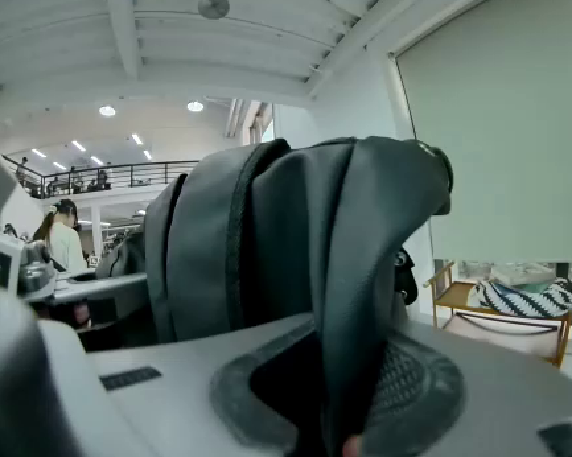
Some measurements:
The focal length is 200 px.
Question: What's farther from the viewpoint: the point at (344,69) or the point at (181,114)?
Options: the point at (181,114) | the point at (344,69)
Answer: the point at (181,114)

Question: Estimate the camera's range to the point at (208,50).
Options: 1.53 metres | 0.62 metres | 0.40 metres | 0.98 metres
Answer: 1.53 metres

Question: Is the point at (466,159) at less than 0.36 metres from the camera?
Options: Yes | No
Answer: No

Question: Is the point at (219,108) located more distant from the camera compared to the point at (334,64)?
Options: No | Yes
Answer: Yes

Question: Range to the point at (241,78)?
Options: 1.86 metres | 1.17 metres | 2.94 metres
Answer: 1.86 metres

